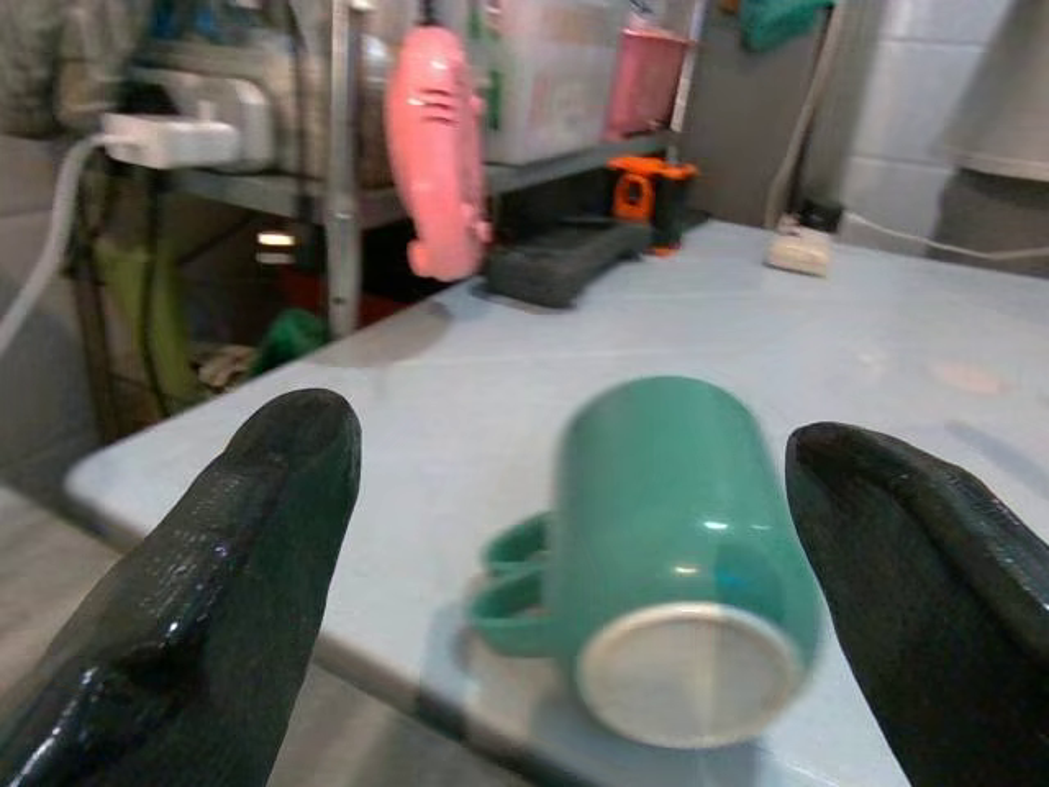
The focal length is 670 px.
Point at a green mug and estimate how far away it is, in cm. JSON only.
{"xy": [664, 582], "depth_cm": 16.2}
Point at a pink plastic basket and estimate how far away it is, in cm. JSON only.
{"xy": [649, 53], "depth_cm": 80.3}
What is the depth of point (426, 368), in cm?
41.0
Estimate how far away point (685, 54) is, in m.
0.93
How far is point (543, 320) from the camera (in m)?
0.49
